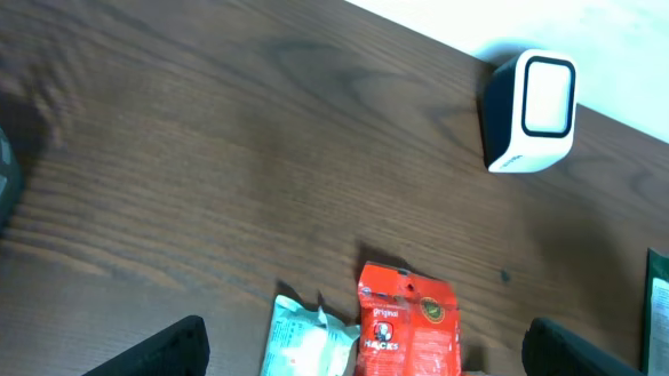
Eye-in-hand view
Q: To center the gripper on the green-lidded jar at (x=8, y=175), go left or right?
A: left
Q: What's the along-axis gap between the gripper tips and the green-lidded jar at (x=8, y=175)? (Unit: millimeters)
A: 187
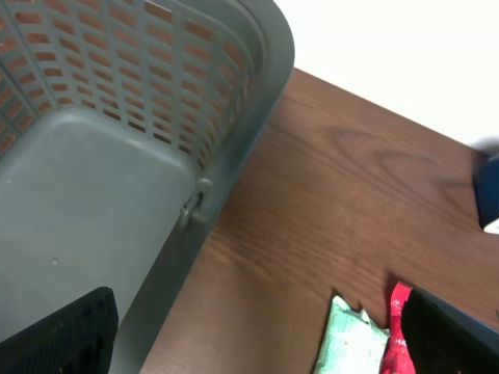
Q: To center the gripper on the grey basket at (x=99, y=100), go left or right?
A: left
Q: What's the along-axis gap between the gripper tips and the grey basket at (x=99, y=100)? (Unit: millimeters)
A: 365
